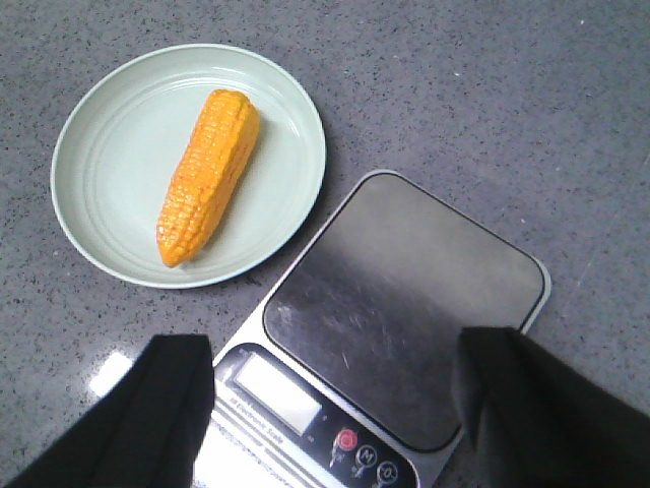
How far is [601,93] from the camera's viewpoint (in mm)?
397

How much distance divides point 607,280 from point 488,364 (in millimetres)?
308

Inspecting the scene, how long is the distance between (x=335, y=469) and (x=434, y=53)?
0.321 m

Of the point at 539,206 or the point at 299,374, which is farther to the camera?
the point at 539,206

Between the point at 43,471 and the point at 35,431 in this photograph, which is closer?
the point at 43,471

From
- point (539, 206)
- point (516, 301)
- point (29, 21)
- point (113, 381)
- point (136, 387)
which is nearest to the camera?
point (136, 387)

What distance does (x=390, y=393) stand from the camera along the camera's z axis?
0.977ft

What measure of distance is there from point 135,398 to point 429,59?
0.387 m

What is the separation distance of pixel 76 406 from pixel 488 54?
0.403 metres

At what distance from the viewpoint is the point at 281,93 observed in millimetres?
384

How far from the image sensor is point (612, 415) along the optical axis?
7.5 centimetres

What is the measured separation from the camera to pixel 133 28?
0.426 m

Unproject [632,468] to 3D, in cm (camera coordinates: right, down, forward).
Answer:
(4.0, 3.0, 6.5)

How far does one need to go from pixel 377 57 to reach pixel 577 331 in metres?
0.257

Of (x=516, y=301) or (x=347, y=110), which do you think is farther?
(x=347, y=110)

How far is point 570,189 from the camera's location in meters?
0.372

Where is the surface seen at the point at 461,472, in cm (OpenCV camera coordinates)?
(8.7, 14.9, 31.4)

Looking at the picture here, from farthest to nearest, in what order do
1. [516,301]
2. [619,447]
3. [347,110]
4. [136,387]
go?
[347,110]
[516,301]
[136,387]
[619,447]

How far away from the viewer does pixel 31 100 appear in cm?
41.1

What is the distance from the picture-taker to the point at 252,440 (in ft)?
1.003

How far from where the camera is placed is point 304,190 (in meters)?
0.359

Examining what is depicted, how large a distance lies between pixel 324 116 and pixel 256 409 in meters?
0.223

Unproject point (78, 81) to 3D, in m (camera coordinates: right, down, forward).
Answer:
(-0.200, -0.123, 0.414)
